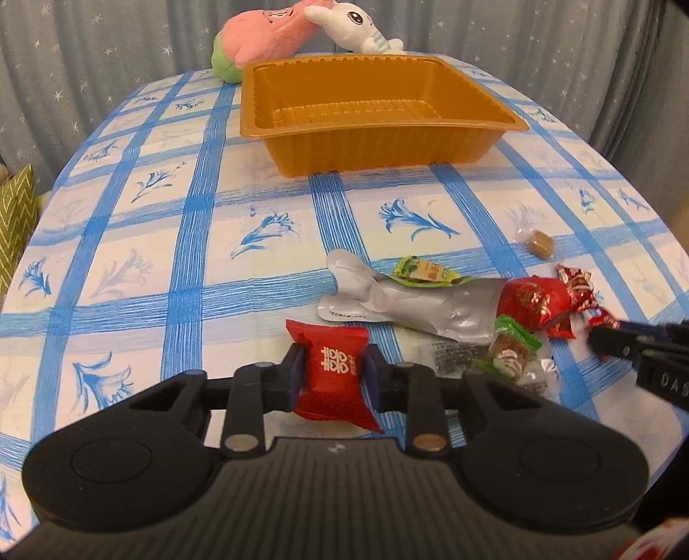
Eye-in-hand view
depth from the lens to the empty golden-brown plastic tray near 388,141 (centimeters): 25.8
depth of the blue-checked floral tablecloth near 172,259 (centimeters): 22.0
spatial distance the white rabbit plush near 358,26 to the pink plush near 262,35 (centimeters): 15.3
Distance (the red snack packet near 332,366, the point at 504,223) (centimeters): 20.2
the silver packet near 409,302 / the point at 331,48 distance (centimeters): 68.1
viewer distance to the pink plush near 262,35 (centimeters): 39.1
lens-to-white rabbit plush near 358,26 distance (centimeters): 40.1
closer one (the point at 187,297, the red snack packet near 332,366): red snack packet near 332,366
